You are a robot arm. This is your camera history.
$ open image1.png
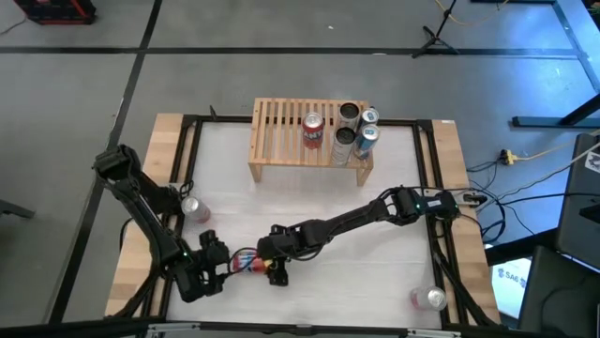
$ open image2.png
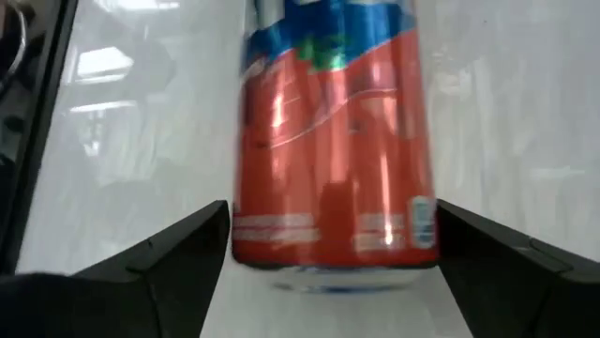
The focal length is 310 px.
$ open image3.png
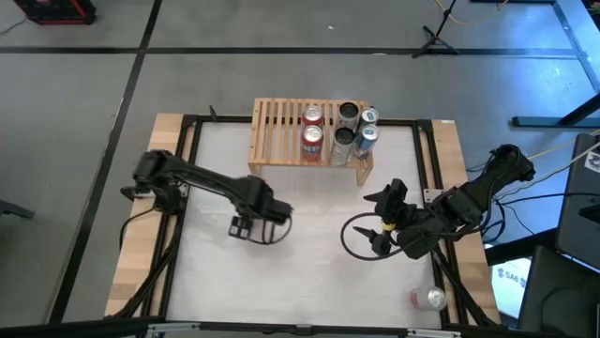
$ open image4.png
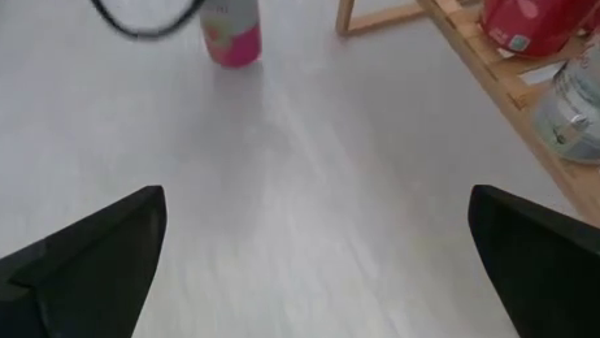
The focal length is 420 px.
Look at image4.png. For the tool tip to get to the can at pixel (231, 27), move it three inches left, zero inches up and fourteen inches forward.
